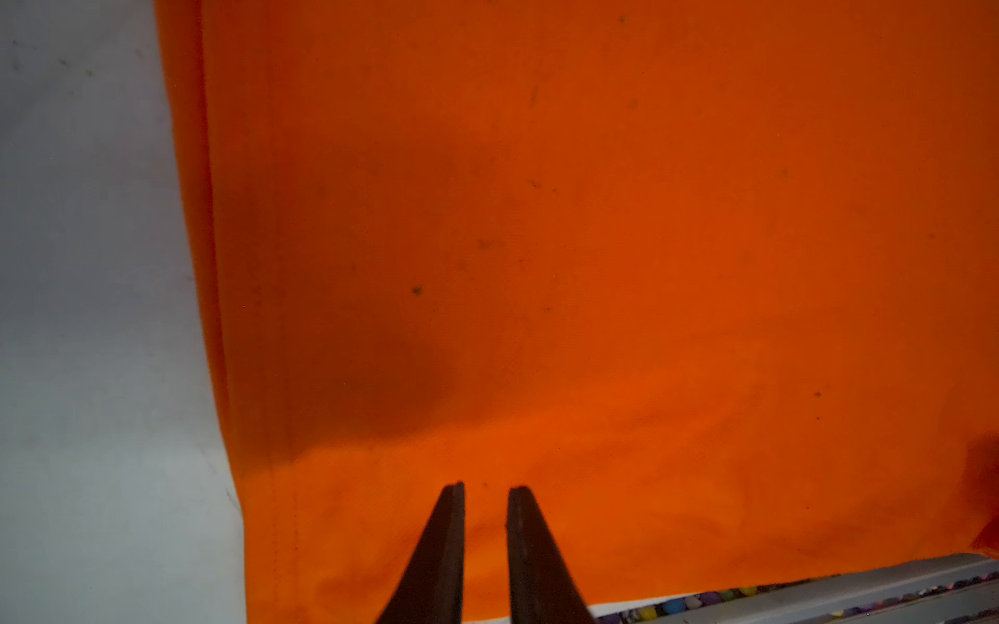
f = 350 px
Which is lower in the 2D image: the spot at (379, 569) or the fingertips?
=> the spot at (379, 569)
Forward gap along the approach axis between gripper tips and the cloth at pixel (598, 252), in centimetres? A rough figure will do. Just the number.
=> 5
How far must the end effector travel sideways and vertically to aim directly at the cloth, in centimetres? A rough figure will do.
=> 4 to the right, 5 up
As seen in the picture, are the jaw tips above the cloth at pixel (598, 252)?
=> no
